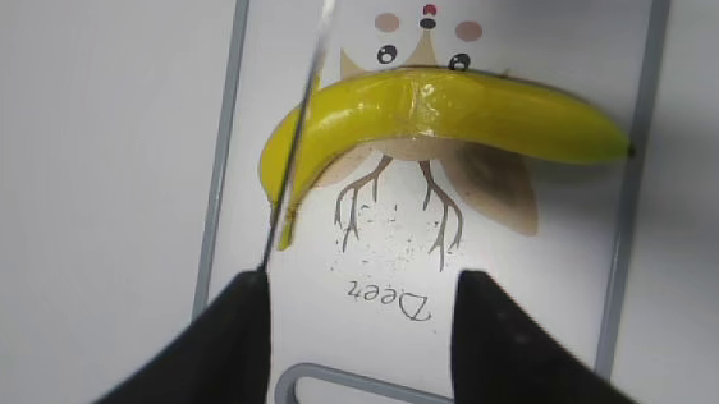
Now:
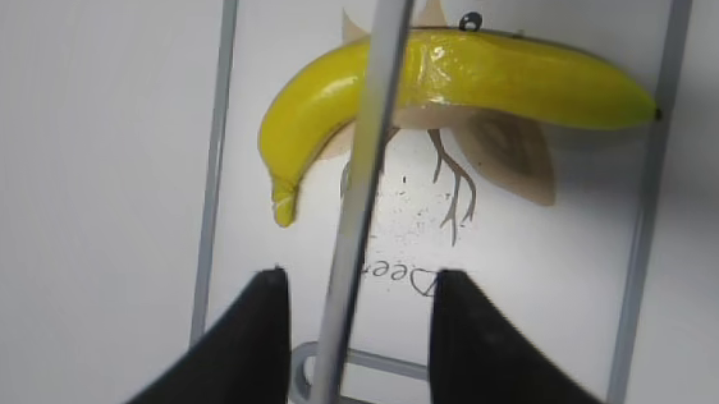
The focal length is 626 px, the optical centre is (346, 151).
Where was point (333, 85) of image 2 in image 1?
[330, 116]
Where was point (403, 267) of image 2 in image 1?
[393, 292]
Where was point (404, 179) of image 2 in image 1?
[396, 207]
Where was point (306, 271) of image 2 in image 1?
[299, 293]
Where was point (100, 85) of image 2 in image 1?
[111, 112]
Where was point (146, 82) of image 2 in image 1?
[155, 111]
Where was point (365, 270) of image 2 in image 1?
[356, 293]
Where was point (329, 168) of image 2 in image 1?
[324, 195]
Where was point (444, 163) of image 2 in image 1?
[433, 192]
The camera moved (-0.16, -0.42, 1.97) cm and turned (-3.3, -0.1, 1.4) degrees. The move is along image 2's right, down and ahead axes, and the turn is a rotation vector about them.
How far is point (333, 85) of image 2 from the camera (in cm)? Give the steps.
In image 1: (330, 116)
Lens distortion: small
Without the rotation = (330, 116) rotated by (3.3, 0.1, -1.4) degrees = (330, 80)
Disparity in y = 80 - 85 = -5 px, too small to triangulate
Depth ≈ 28.7 cm
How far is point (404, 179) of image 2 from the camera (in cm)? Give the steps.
In image 1: (396, 207)
Lens distortion: small
Without the rotation = (396, 207) rotated by (3.3, 0.1, -1.4) degrees = (398, 170)
Disparity in y = 170 - 179 = -9 px, too small to triangulate
Depth ≈ 31.5 cm
